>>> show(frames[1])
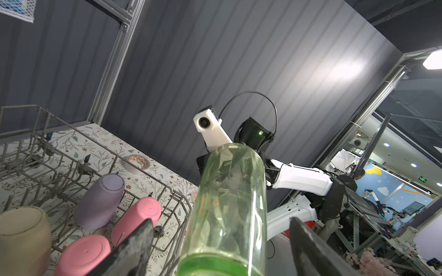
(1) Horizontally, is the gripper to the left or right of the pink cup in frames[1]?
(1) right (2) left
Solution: 1
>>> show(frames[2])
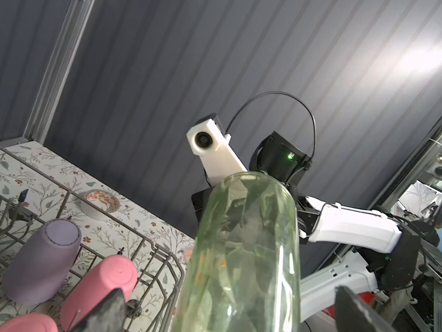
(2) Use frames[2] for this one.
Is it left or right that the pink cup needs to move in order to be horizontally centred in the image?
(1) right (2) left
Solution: 1
